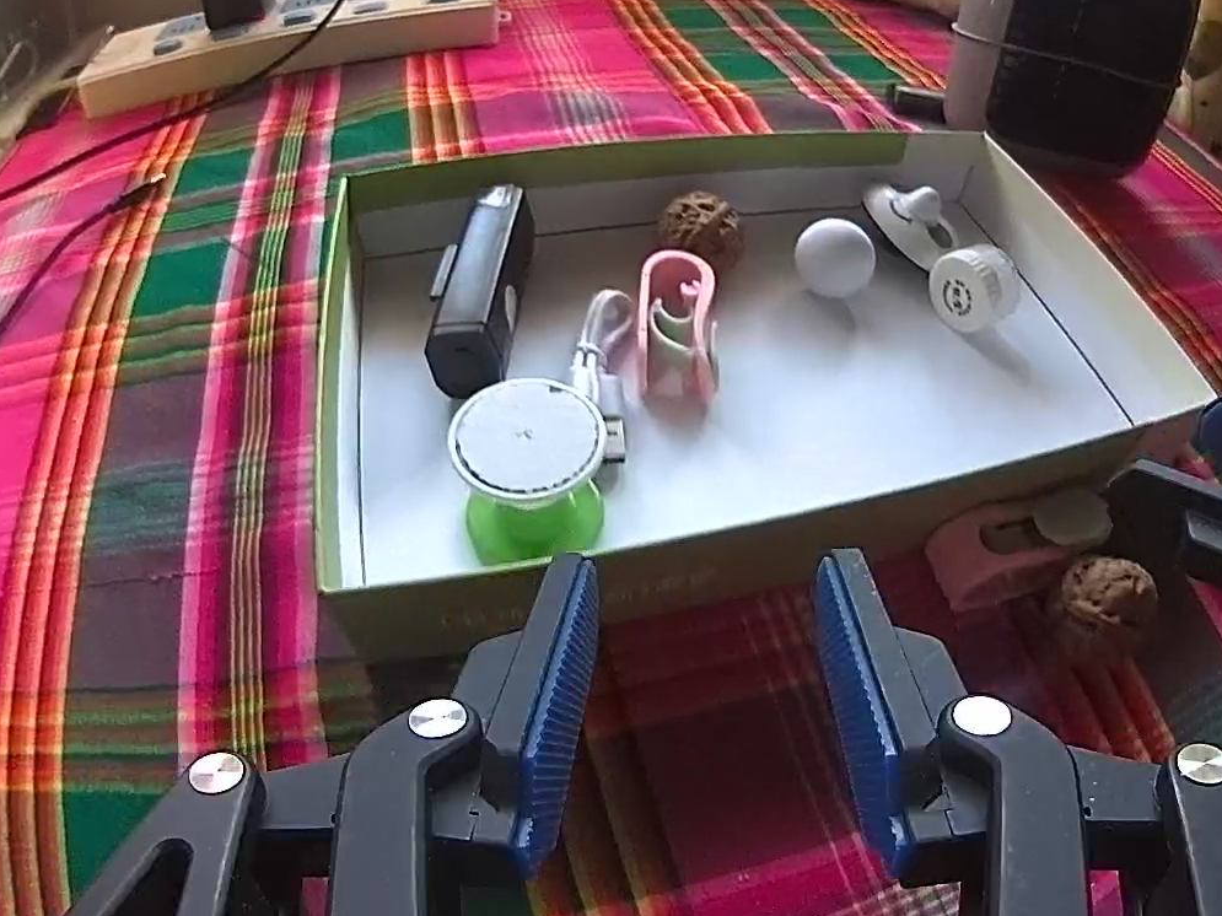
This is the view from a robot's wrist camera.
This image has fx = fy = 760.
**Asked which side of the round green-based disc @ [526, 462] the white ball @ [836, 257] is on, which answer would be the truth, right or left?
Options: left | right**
right

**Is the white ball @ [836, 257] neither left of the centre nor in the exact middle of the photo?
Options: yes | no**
yes

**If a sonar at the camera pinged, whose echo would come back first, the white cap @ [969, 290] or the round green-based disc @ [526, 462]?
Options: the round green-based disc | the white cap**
the round green-based disc

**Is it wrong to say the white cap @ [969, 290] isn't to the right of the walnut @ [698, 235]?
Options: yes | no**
yes

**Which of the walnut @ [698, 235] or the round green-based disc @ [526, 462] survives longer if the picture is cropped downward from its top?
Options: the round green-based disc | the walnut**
the round green-based disc

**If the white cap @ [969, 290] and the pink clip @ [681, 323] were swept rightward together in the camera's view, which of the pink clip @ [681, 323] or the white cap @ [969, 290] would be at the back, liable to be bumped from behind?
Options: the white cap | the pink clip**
the pink clip

